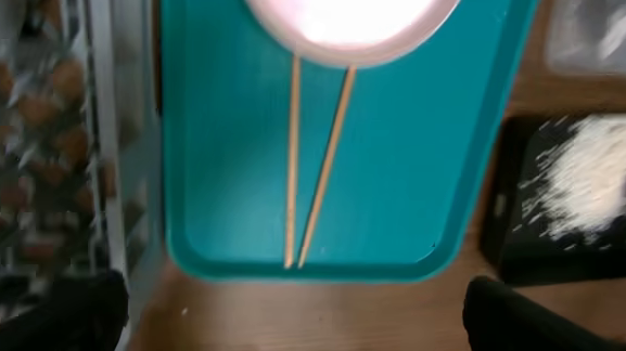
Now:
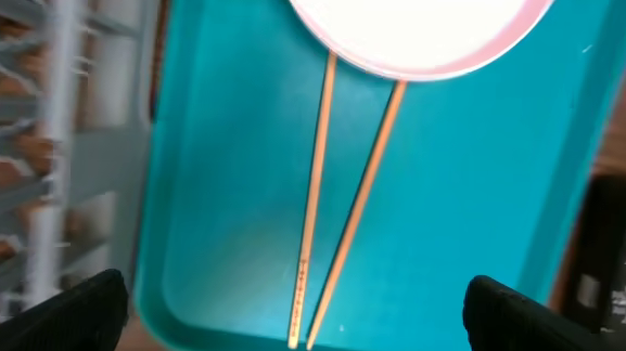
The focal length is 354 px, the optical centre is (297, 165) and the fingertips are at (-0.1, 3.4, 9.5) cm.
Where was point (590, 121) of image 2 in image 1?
[502, 80]
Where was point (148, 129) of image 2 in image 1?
[158, 124]
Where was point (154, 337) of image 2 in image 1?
[185, 270]
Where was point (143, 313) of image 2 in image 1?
[174, 254]
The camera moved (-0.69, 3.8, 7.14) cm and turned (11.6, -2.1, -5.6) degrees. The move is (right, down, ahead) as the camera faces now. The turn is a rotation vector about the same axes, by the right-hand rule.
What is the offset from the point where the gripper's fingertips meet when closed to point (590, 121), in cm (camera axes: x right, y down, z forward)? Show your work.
In image 1: (502, 80)
Lens distortion: small
Without the rotation = (502, 80) rotated by (-11.6, 2.1, 5.6) degrees = (519, 173)
Shift in x = 519 − 590 = -71 px
Pixels from centre = 519 − 297 = 222 px
Depth = (focal length × move right − pixels from centre × move ahead) ÷ shift = (354 × (-0.69) − 222 × 7.14) ÷ (-71) = (-244.26 − 1585.08) ÷ (-71) = -1829.34 ÷ (-71) = 25.8 cm
Right of the camera ≈ 21.7 cm
Down from the camera ≈ -3.2 cm
From the fingertips = (right, down, depth) − fingertips = (21.7, -3.2, 25.8) − (-0.1, 3.4, 9.5) = (21.8, -6.6, 16.3) cm
Between the fingers? no
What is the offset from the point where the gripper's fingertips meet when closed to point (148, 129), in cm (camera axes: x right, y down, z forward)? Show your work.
In image 1: (158, 124)
Lens distortion: small
Without the rotation = (158, 124) rotated by (-11.6, 2.1, 5.6) degrees = (175, 183)
Shift in y = 183 − 129 = 54 px
Pixels from centre = 183 − 165 = 18 px
Depth = (focal length × move down − pixels from centre × move ahead) ÷ shift = (354 × 3.8 − 18 × 7.14) ÷ 54 = (1345.2 − 128.52) ÷ 54 = 1216.68 ÷ 54 = 22.5 cm
Right of the camera = (x − centre x) × depth ÷ focal length = (148 − 297) × 22.5 ÷ 354 = -9.5 cm
Down from the camera = (y − centre y) × depth ÷ focal length = (129 − 165) × 22.5 ÷ 354 = -2.3 cm
From the fingertips = (right, down, depth) − fingertips = (-9.5, -2.3, 22.5) − (-0.1, 3.4, 9.5) = (-9.4, -5.7, 13.0) cm
Between the fingers? no
